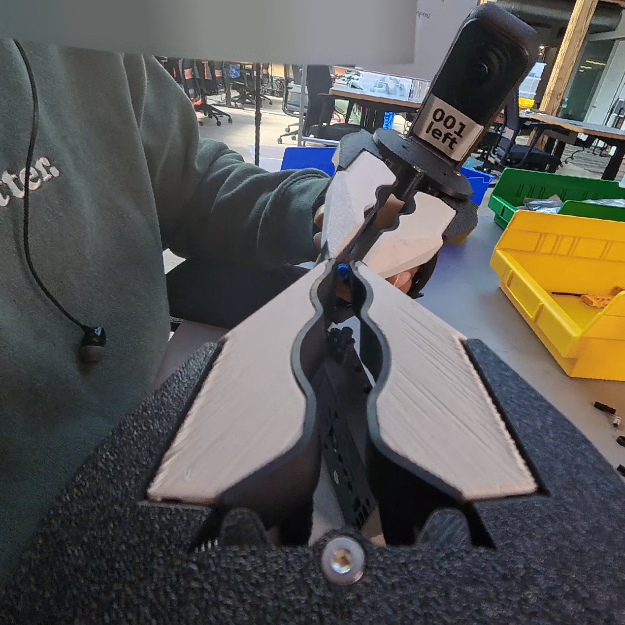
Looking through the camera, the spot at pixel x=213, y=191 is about 39.7 centimeters away.
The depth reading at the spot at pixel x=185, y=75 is 377.0 centimeters.
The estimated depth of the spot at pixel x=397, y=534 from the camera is 21.6 centimeters.
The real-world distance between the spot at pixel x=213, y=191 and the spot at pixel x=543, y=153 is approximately 378.2 centimeters.
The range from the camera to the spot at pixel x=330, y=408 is 24.1 centimeters.
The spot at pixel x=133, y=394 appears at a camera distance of 27.8 centimeters.
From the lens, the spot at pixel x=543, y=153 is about 325.7 centimeters away.
